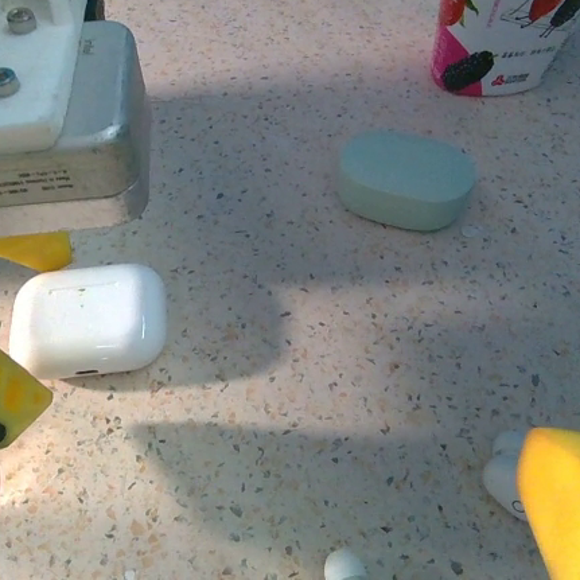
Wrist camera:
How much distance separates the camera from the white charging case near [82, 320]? 19.5 centimeters
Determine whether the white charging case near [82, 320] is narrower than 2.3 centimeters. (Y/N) N
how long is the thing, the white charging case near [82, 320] 5.8 centimeters
